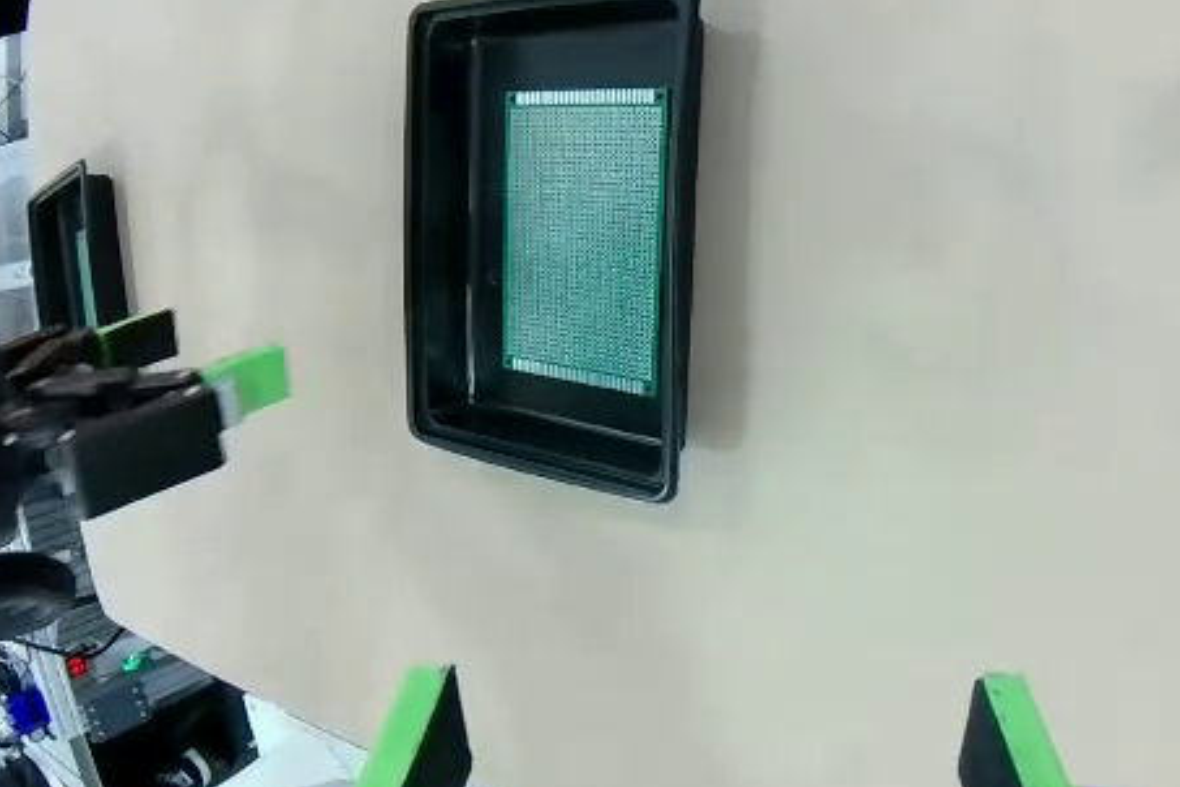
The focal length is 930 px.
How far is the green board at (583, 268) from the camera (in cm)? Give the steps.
True span ≈ 12.0 cm
Edge pixels: (582, 383), (587, 89)
Span in the image = sqrt((587 - 582)^2 + (383 - 89)^2) = 294 px
Depth = focal length * true span / span in the image = 930 * 12.0 / 294 = 38.0 cm
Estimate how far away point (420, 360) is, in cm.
39.2
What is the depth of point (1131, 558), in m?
0.284
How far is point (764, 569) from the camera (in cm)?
36.1
